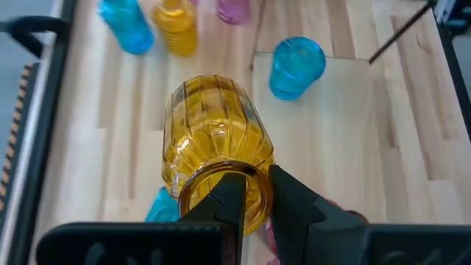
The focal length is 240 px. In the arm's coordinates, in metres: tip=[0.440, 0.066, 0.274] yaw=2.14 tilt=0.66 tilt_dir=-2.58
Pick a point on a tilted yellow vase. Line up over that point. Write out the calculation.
Tilted yellow vase: at (213, 147)
Going straight down, the gripper lands at: (259, 176)
Error right in the picture ≈ -0.019 m
Error up in the picture ≈ 0.011 m
Picture right, in the arm's axes = (cos(yaw), sin(yaw)) = (cos(2.14), sin(2.14)) = (-0.539, 0.842)
Picture up, in the arm's axes = (-sin(yaw), cos(yaw)) = (-0.842, -0.539)
Move = error right · picture right + error up · picture up = -0.019 · (-0.539, 0.842) + 0.011 · (-0.842, -0.539) = (0.001, -0.022) m
Target = tip + move = (0.440, 0.066) + (0.001, -0.022) = (0.441, 0.044) m
Distance to move = √(0.001² + (-0.022)²) = 0.022 m
Already lined up (within 0.02 m)? 0.022 ≥ 0.02, so no
